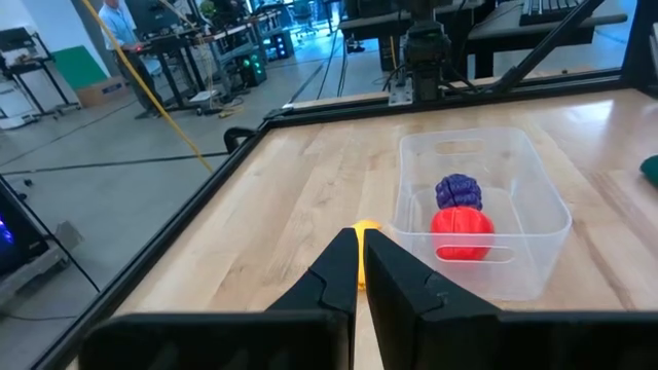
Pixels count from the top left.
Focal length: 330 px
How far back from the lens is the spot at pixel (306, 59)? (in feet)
17.9
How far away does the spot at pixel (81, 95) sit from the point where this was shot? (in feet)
18.0
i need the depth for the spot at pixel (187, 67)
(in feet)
14.8
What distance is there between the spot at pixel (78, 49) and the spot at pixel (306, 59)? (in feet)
12.3
